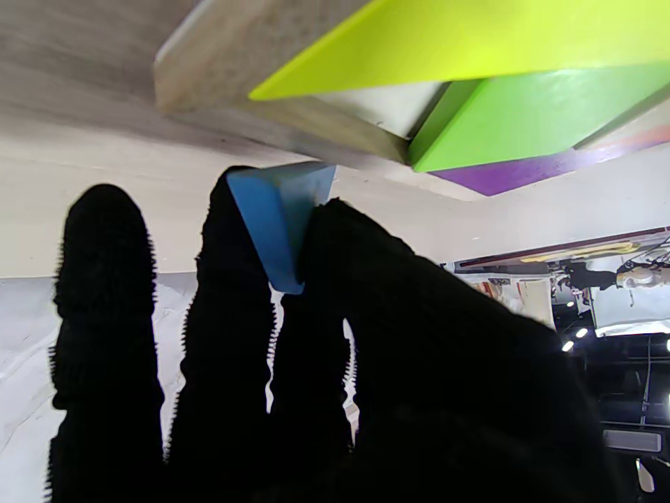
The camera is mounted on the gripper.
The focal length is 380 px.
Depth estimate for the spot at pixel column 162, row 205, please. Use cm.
15.7 centimeters
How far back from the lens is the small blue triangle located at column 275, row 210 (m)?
0.083 meters
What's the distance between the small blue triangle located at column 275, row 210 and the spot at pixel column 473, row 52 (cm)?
4.6 centimeters
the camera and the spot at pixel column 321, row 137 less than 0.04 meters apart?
no
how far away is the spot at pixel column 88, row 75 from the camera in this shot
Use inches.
2.8 inches
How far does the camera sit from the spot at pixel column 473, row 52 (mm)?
64 millimeters
